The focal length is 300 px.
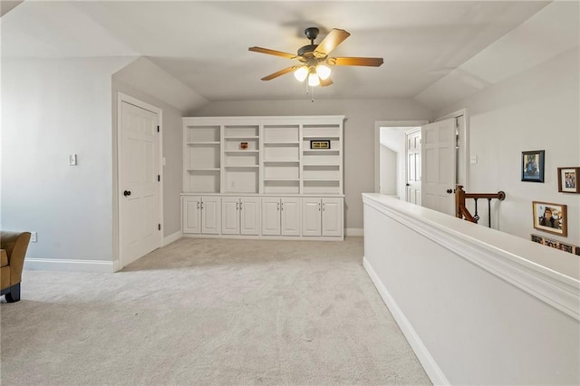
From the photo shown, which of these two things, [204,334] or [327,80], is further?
[327,80]

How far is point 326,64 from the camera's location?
302 cm

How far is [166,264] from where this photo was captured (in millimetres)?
3744

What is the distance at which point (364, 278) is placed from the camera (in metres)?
3.17

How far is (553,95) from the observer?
113 inches

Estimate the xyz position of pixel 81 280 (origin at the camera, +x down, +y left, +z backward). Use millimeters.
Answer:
(921, 2201, -3182)

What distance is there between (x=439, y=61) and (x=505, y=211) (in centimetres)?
195

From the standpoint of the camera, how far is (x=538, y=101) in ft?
9.97

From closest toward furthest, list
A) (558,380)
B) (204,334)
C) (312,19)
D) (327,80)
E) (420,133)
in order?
(558,380)
(204,334)
(312,19)
(327,80)
(420,133)

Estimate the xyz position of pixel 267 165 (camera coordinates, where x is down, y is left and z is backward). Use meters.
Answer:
(-0.50, 0.41, -5.51)

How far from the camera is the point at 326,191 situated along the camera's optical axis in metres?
5.41

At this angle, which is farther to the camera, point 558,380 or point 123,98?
point 123,98

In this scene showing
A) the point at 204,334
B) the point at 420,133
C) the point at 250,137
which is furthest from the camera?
the point at 420,133

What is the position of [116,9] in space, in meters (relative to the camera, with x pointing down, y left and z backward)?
(-1.50, 1.42, -2.47)

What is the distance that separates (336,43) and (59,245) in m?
3.72

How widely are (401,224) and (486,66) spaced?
2623 mm

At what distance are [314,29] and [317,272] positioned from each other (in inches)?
96.5

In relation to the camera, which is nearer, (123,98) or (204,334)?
(204,334)

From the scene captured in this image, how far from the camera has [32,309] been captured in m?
2.49

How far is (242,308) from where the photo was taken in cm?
249

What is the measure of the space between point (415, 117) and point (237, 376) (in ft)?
16.7

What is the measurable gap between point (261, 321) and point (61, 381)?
121cm

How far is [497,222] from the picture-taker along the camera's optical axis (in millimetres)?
3686
